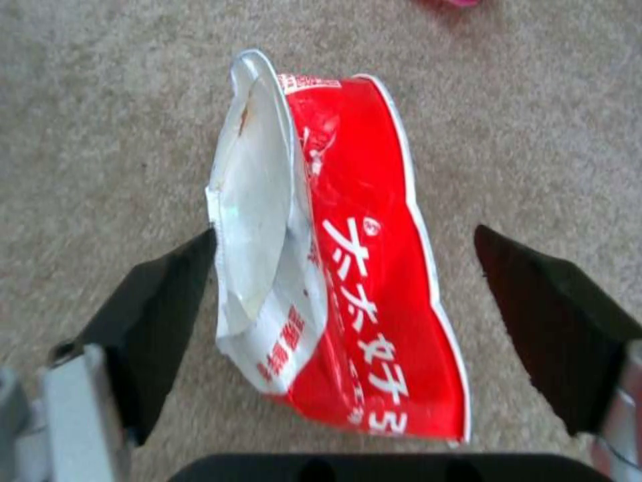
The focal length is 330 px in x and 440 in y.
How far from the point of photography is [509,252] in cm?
10.4

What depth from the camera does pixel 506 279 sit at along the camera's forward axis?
10.5 centimetres

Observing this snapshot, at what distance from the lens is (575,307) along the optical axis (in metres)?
0.08

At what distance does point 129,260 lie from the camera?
0.18 m

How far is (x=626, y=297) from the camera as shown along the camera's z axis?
0.756ft

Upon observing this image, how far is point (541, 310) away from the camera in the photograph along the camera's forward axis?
0.298ft

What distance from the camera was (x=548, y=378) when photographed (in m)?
0.09

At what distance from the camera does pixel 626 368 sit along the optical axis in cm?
6.9
